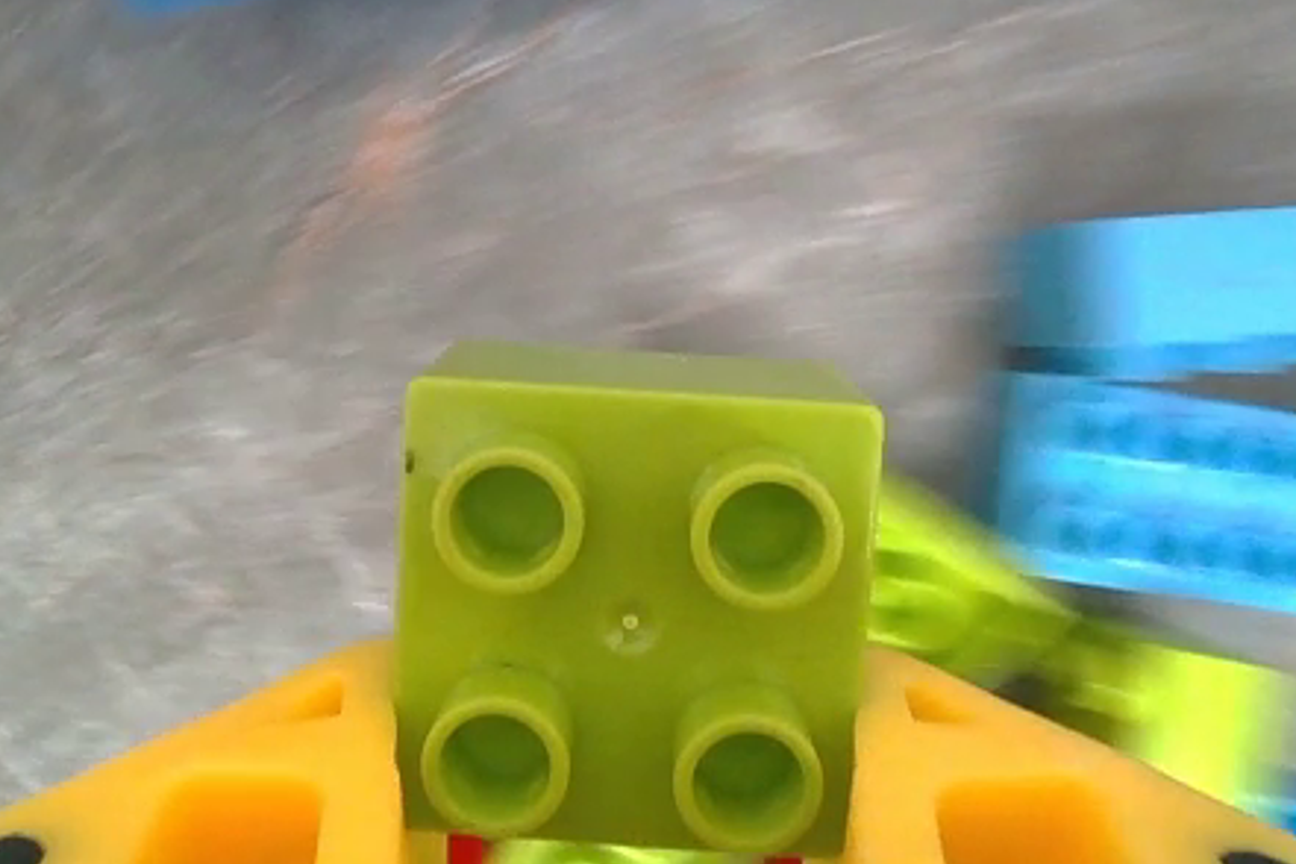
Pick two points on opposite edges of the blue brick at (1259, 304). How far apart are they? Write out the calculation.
True size ≈ 2.5 cm
Endpoints: (1252, 208), (1264, 370)
Apparent size = √((1264 − 1252)² + (370 − 208)²) = 162 px
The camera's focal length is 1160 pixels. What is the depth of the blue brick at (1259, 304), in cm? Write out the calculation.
Depth = focal length × true size / apparent size = 1160 × 2.5 / 162 = 17.9 cm
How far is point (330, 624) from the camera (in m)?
0.181
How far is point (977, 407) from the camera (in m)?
0.197
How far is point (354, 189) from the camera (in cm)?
18.5
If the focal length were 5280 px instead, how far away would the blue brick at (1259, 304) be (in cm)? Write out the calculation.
Depth = focal length × true size / apparent size = 5280 × 2.5 / 162 = 81.5 cm
